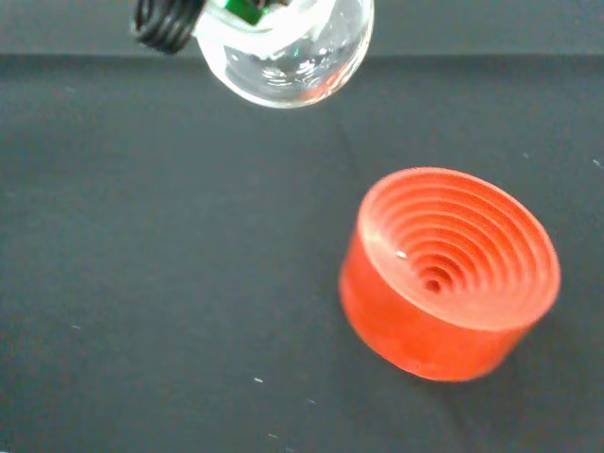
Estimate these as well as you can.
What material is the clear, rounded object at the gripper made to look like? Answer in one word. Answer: Glass
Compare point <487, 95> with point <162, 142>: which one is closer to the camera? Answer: Point <162, 142>
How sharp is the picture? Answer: Slightly soft and blurry
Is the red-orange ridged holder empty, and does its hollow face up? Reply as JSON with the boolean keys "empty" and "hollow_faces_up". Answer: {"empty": true, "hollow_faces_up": true}
